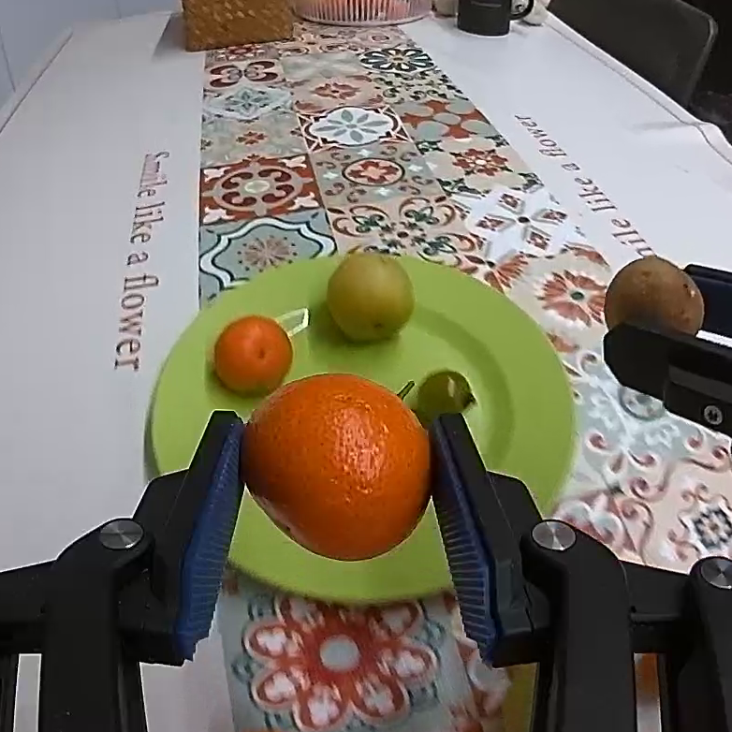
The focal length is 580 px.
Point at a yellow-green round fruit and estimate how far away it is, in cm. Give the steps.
Position in the image: (371, 298)
Edges: (370, 251), (370, 341)
Size in the image = 341 − 251 = 90 px
True size ≈ 5.0 cm
Depth = focal length × true size / size in the image = 580 × 5.0 / 90 = 32.2 cm
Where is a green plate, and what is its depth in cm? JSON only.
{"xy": [464, 327], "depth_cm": 33.3}
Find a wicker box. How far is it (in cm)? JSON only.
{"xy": [236, 2], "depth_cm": 73.0}
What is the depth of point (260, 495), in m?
0.11
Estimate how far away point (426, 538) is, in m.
0.24
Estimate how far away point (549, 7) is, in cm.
89.6
